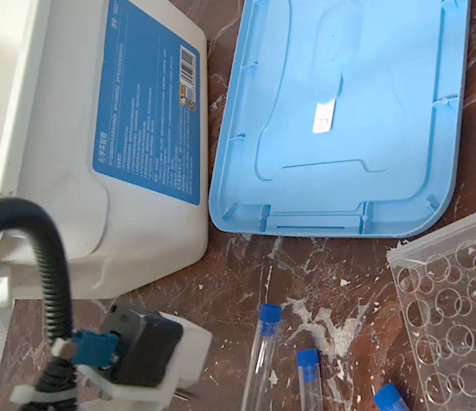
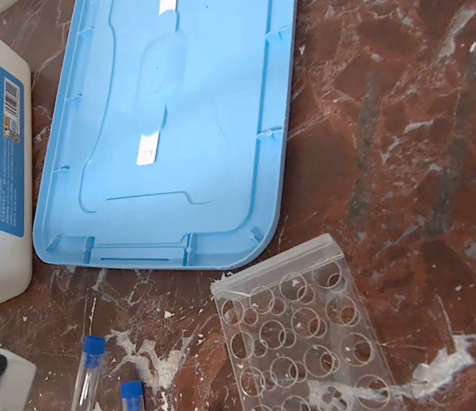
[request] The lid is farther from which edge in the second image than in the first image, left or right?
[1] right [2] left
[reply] 1
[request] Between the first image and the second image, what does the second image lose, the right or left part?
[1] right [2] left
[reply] 2
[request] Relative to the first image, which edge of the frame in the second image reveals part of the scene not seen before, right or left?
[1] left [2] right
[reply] 2
